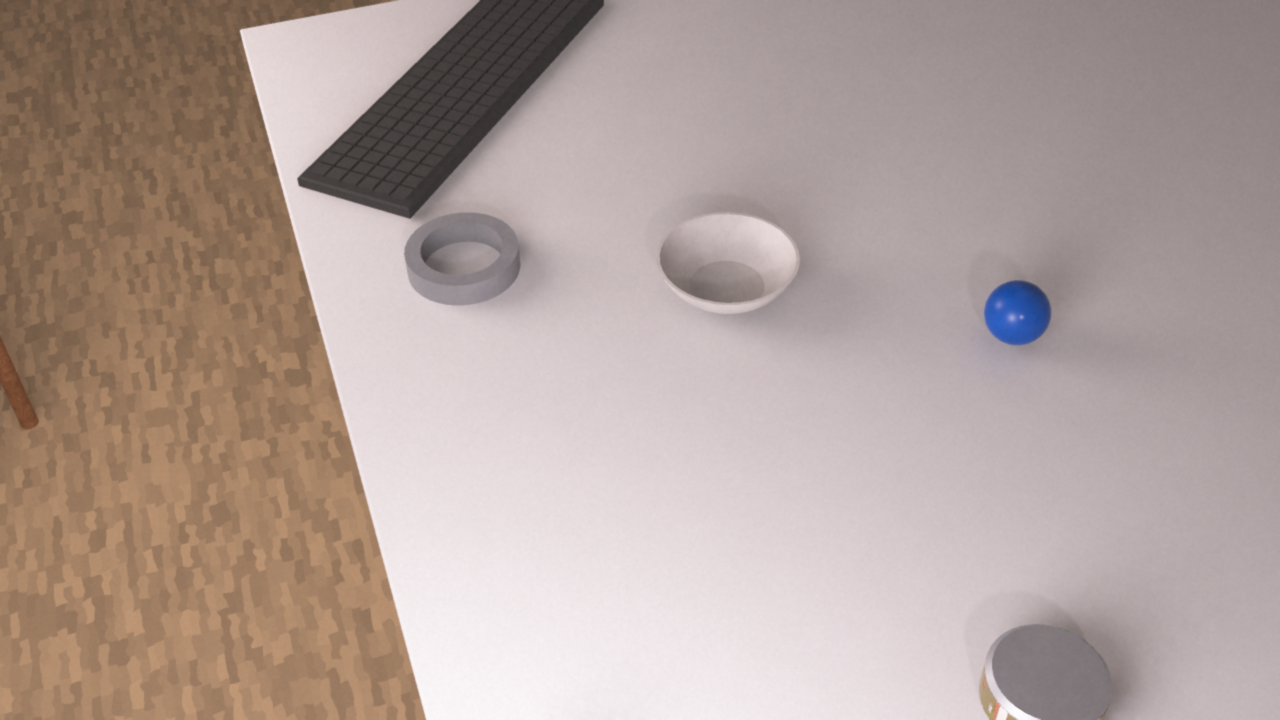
Input: What depth would a depth sensor at the camera report for the surface at (6, 552)?
Output: 2.10 m
Input: the keyboard at (446, 103) further than 0.75 m from cam
True or false?
Output: True
Input: Tell me whether the can at (1044, 676) is closer to the camera than the surface at (684, 182). True or false?
Output: True
Input: How far away does the ball at (1017, 312) sit from the point where this was shot?
Output: 1.20 m
